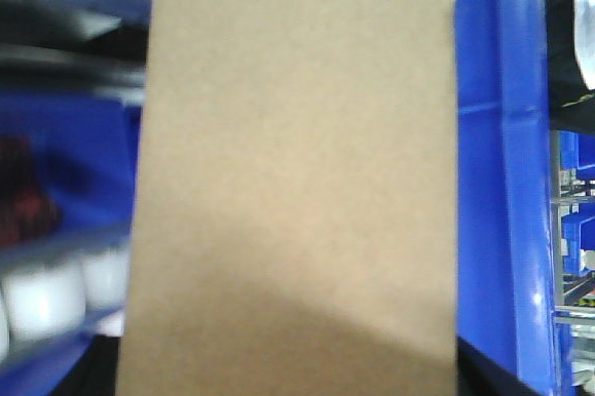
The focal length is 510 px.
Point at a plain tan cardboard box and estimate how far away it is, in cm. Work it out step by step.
Location: (292, 247)
Opposite edges: (132, 246), (455, 246)
Size in pixels = 455 − 132 = 323 px
Real size ≈ 5.3 cm
Depth = focal length × real size / size in pixels = 510 × 5.3 / 323 = 8.4 cm
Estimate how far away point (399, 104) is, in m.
0.084
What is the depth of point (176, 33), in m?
0.089
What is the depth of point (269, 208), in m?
0.080
